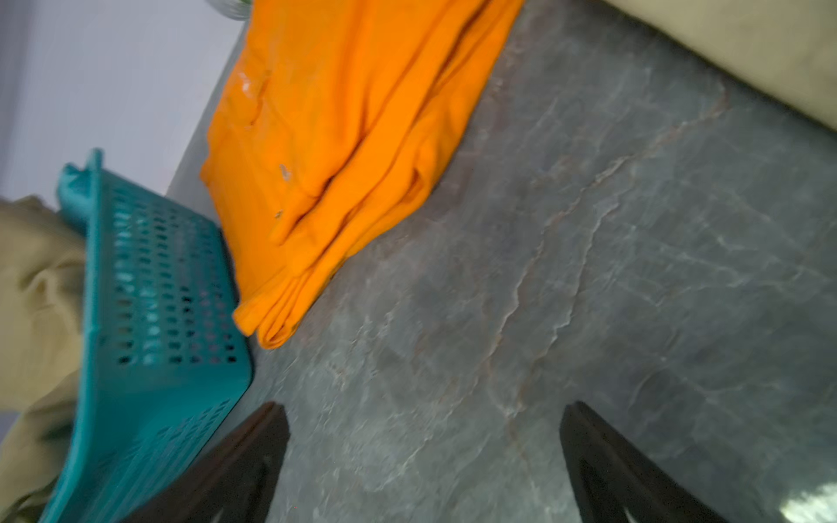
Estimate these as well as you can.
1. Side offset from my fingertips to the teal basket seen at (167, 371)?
left by 17.0 cm
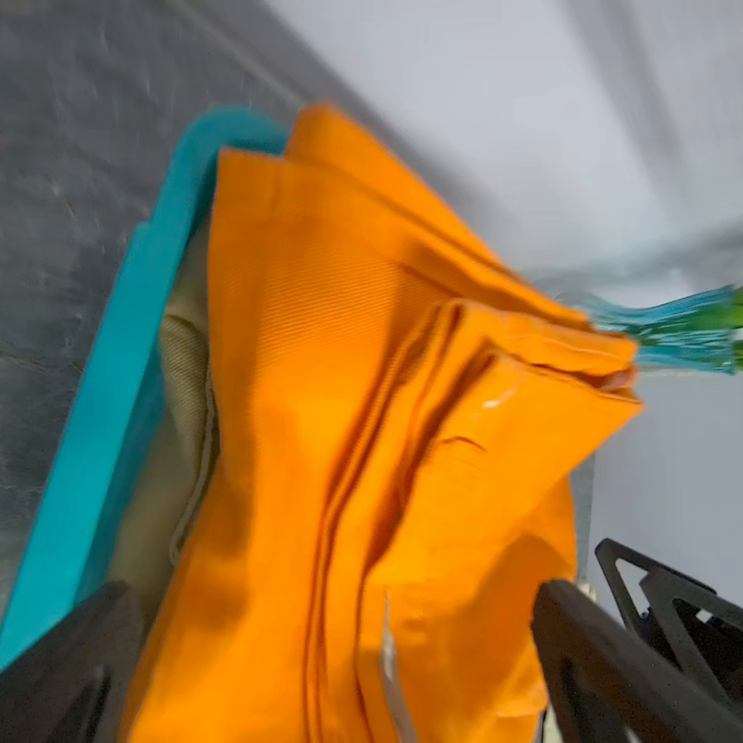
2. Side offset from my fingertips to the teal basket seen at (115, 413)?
left by 6.6 cm
